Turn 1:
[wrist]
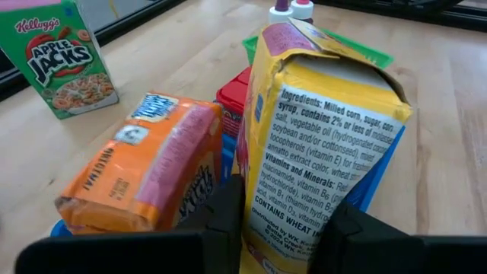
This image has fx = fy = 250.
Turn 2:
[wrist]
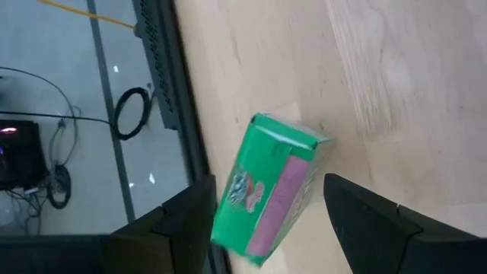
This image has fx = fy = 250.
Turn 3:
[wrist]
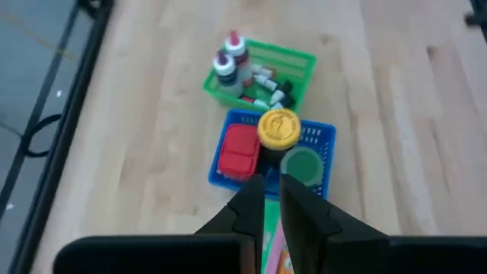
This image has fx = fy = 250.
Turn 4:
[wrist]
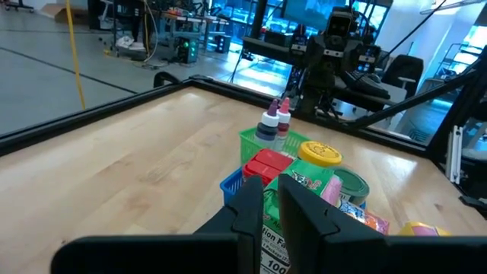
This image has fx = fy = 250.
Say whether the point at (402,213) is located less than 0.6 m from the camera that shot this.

Yes.

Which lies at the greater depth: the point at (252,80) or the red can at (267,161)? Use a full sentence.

Measured from the camera, the farther of the point at (252,80) and the red can at (267,161) is the point at (252,80).

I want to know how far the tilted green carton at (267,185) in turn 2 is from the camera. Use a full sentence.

The image puts the tilted green carton at (267,185) in turn 2 at a depth of 0.112 m.

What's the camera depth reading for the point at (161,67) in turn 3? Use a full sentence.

The point at (161,67) in turn 3 lies at roughly 0.474 m from the camera.

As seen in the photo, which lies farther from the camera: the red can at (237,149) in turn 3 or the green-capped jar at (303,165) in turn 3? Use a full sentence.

When the red can at (237,149) in turn 3 and the green-capped jar at (303,165) in turn 3 are compared by camera distance, the farther is the red can.

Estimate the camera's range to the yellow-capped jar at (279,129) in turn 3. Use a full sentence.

Seen from the camera, the yellow-capped jar at (279,129) in turn 3 lies at a depth of 0.279 m.

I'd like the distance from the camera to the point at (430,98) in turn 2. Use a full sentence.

From where the picture was taken, the point at (430,98) in turn 2 is about 0.190 m away.

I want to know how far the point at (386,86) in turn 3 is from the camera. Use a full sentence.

From the lens, the point at (386,86) in turn 3 is about 0.400 m away.

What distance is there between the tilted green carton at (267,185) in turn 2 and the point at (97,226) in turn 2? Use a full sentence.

The vector from the tilted green carton at (267,185) in turn 2 to the point at (97,226) in turn 2 has a length of 1.852 m.

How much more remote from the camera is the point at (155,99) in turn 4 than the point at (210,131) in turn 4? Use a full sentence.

The extra depth of the point at (155,99) in turn 4 over the point at (210,131) in turn 4 is 0.088 m.

